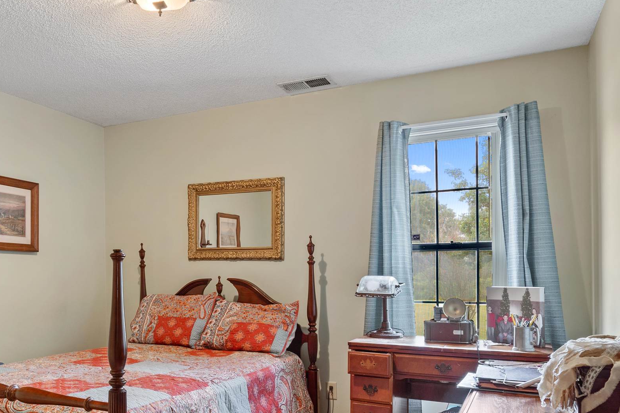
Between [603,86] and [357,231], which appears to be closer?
[603,86]

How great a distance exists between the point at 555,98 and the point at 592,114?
0.83 ft

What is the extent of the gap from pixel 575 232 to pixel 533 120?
691 mm

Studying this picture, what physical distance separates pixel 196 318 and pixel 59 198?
149cm

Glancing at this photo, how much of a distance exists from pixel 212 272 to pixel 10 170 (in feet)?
5.54

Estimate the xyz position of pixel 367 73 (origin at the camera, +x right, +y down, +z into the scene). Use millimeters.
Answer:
(346, -859, 3949)

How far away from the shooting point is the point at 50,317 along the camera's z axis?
13.3 feet

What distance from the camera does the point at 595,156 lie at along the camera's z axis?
11.4 feet

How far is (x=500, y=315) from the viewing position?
3.35 metres

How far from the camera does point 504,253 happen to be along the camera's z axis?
143 inches

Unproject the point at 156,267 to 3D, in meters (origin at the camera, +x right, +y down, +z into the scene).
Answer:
(-1.29, 0.51, 4.60)

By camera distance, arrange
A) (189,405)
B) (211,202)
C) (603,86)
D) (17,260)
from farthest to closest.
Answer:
(211,202) → (17,260) → (603,86) → (189,405)

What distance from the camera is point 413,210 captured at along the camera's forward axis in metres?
4.05

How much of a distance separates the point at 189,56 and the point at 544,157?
2187mm

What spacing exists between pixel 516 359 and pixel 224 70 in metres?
2.39

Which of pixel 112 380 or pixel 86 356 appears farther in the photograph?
pixel 86 356

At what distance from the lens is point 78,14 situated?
2766 millimetres

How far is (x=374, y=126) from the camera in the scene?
412 centimetres

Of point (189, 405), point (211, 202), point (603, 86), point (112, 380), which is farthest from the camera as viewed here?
point (211, 202)

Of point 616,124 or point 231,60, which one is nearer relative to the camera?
point 616,124

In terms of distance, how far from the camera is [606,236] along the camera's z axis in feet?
10.2

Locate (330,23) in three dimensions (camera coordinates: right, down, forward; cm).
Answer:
(9, -94, 311)

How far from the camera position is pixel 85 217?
15.0 feet
